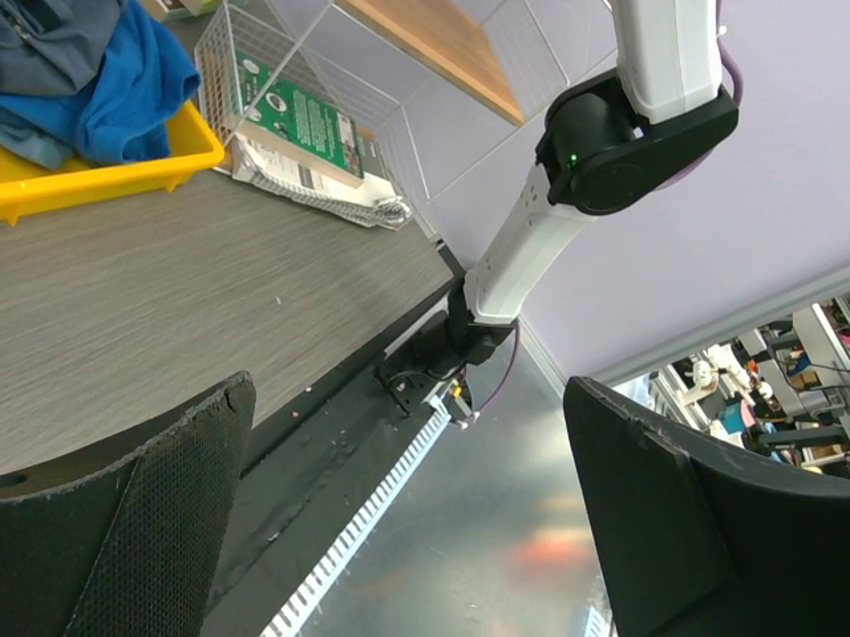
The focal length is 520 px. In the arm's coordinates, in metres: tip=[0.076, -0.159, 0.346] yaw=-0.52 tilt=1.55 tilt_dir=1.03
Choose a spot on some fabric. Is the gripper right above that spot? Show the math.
Fabric: pixel (113, 120)
Where the gripper would land: (70, 580)
Error right in the picture ≈ -0.113 m (as if seen from straight overhead; perspective puts the point's pixel right of the landing spot)
Error up in the picture ≈ 0.338 m
Picture right, in the arm's axes = (cos(yaw), sin(yaw)) = (cos(-0.52), sin(-0.52)) = (0.868, -0.497)
Picture up, in the arm's axes = (-sin(yaw), cos(yaw)) = (0.497, 0.868)
Move = error right × picture right + error up × picture up = -0.113 × (0.868, -0.497) + 0.338 × (0.497, 0.868) = (0.070, 0.350) m
Target = tip + move = (0.076, -0.159) + (0.070, 0.350) = (0.146, 0.191) m
Length of the move = √(0.070² + 0.350²) = 0.357 m
Lined up (within 0.02 m)? 0.357 ≥ 0.02, so no
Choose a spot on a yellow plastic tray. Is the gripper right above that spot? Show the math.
Yellow plastic tray: pixel (31, 189)
Where the gripper would land: (70, 580)
Error right in the picture ≈ -0.132 m
Error up in the picture ≈ 0.234 m
Picture right, in the arm's axes = (cos(yaw), sin(yaw)) = (cos(-0.52), sin(-0.52)) = (0.868, -0.497)
Picture up, in the arm's axes = (-sin(yaw), cos(yaw)) = (0.497, 0.868)
Move = error right × picture right + error up × picture up = -0.132 × (0.868, -0.497) + 0.234 × (0.497, 0.868) = (0.002, 0.269) m
Target = tip + move = (0.076, -0.159) + (0.002, 0.269) = (0.078, 0.110) m
Length of the move = √(0.002² + 0.269²) = 0.269 m
Lined up (within 0.02 m)? 0.269 ≥ 0.02, so no
